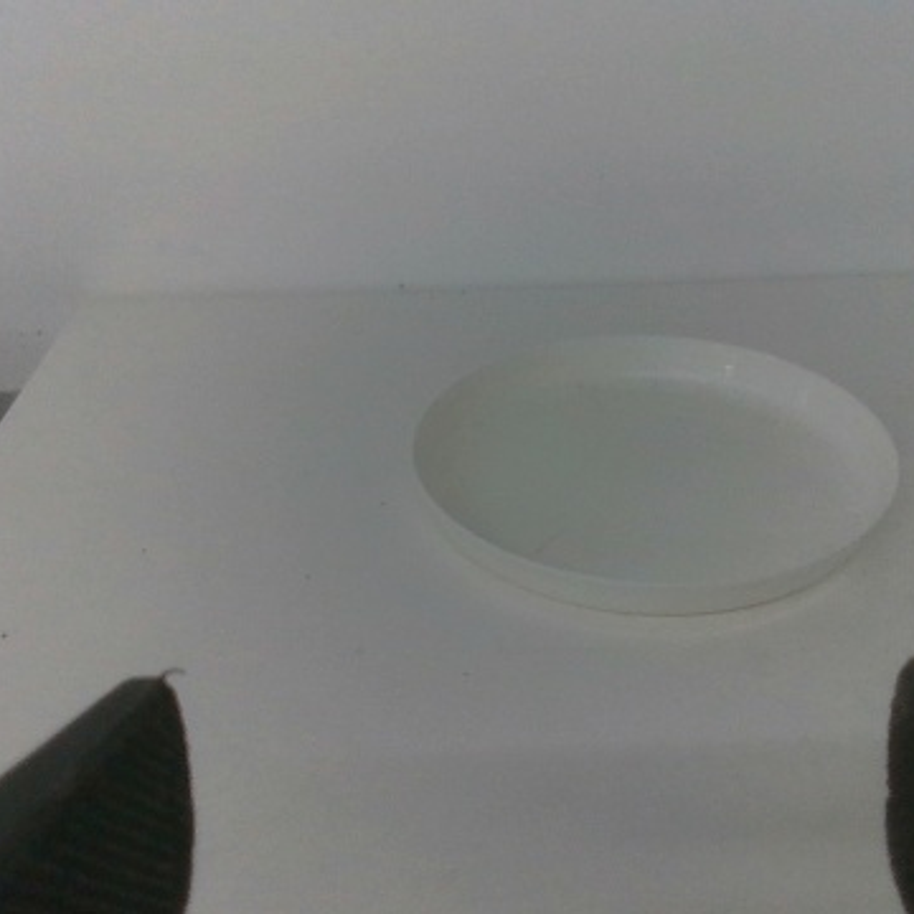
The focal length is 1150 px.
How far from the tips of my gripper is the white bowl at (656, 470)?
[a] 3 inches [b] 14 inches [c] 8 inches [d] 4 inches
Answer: [b] 14 inches
